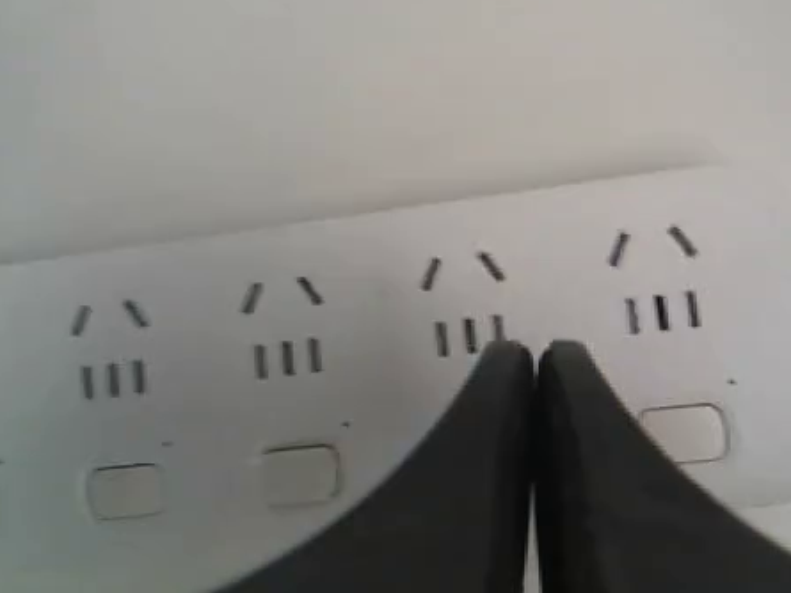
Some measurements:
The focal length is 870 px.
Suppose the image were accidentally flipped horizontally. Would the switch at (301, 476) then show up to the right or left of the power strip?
Left
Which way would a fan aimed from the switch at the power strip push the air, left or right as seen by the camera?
Left
